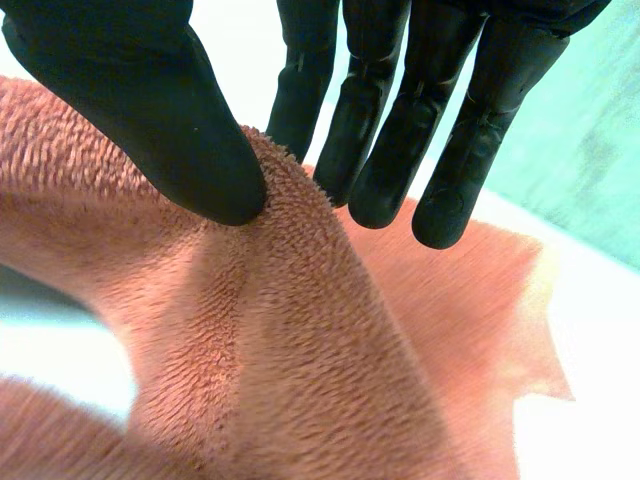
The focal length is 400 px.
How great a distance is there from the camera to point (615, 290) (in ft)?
1.268

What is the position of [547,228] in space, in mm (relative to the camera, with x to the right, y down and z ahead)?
(296, -11, 502)

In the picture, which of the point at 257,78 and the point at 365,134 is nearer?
the point at 365,134

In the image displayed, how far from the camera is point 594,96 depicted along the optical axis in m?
0.467

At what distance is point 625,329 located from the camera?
0.322 meters

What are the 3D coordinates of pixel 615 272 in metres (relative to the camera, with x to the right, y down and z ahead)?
(0.330, 0.040, 0.430)

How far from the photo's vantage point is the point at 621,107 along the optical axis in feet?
1.479

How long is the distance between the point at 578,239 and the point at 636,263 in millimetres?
64

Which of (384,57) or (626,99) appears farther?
(626,99)

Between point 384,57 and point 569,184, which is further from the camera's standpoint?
point 569,184

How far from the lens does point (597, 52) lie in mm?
461

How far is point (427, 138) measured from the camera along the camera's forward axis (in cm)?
12.8

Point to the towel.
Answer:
[300, 369]

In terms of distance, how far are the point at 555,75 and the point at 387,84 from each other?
476mm

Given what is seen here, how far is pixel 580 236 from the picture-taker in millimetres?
495

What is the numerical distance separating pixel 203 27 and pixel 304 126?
2.158ft

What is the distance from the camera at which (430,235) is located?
0.119 metres

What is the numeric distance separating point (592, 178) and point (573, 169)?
0.024 metres
